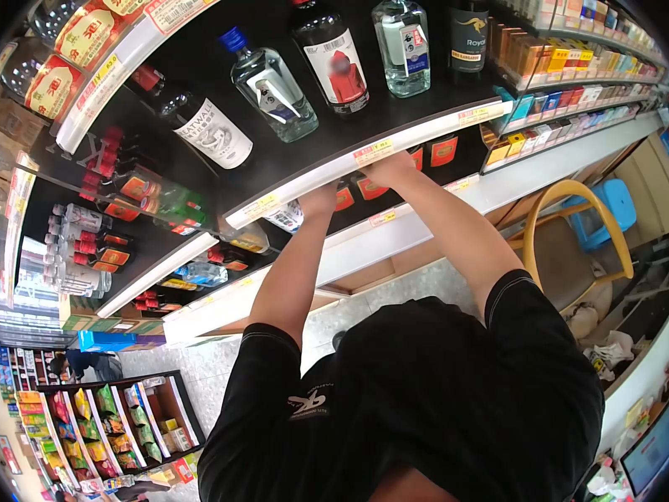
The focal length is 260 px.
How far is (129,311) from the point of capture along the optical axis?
635 mm

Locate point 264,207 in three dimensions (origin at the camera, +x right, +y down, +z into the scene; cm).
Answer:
(-11.6, -7.3, 41.5)

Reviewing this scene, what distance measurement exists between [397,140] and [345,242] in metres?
0.354

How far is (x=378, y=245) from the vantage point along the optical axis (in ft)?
2.156

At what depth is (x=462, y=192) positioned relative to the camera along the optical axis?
61.1 centimetres

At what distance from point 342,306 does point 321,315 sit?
0.448ft

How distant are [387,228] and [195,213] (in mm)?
460

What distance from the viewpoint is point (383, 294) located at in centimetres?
138.7

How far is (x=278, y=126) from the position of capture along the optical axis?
374 mm

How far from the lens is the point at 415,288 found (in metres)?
1.358

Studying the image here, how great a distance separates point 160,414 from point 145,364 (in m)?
0.594

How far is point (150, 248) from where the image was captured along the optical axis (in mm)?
522

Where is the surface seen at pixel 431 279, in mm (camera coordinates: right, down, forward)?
(530, 155, 1330)

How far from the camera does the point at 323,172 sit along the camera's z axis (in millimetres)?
388

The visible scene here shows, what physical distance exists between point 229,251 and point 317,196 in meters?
0.336

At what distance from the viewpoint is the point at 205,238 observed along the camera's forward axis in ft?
1.414

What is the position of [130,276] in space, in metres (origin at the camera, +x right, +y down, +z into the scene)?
(-0.494, 0.056, 0.473)

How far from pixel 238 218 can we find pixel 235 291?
367 mm
